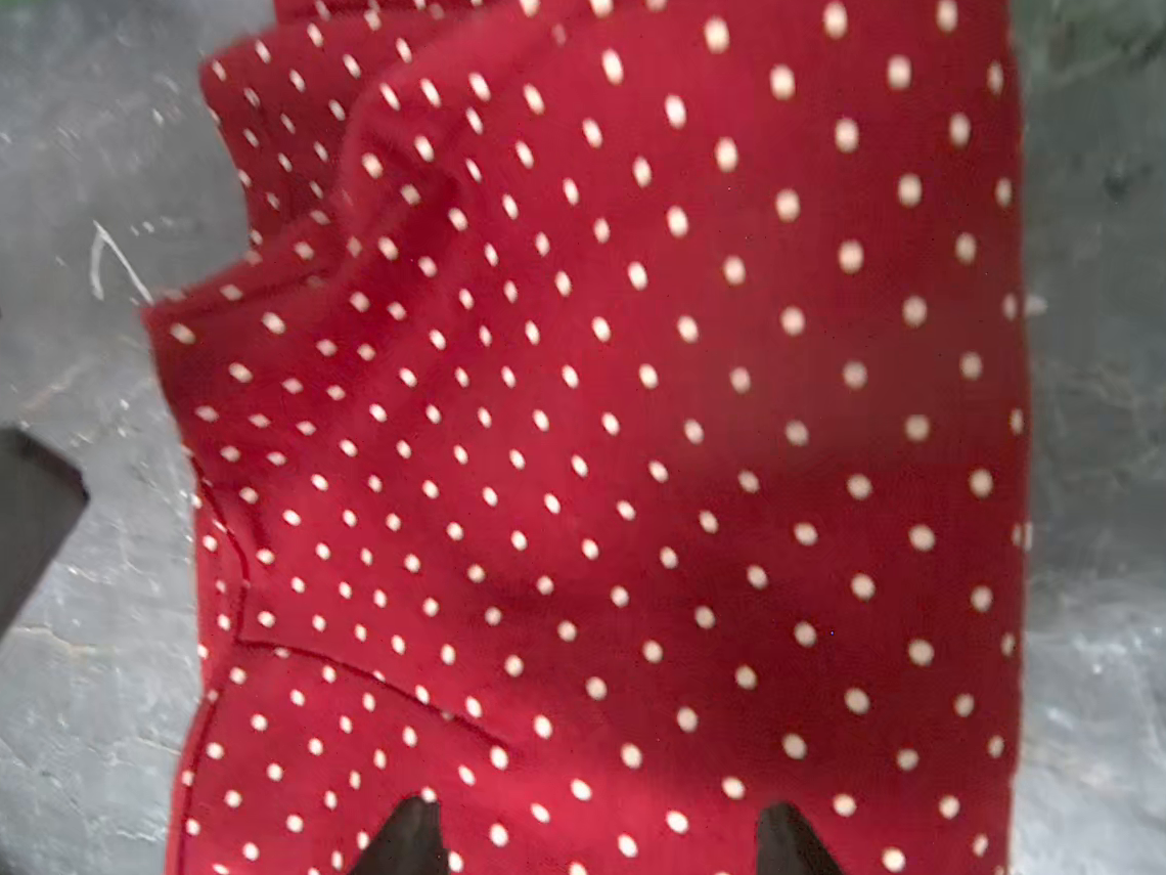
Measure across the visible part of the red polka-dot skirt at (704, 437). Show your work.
Actual size: about 17.1 cm
Edge pixels: (182, 437), (1027, 437)
Size in the image = 1027 - 182 = 845 px
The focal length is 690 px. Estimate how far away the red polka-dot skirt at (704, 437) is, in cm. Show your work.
Distance from the camera = focal length * actual size / size in the image = 690 * 17.1 / 845 = 14.0 cm
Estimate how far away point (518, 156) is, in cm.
12.8
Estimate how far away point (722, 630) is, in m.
0.119
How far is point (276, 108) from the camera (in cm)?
18.2
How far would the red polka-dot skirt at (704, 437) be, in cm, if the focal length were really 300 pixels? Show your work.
Distance from the camera = focal length * actual size / size in the image = 300 * 17.1 / 845 = 6.1 cm
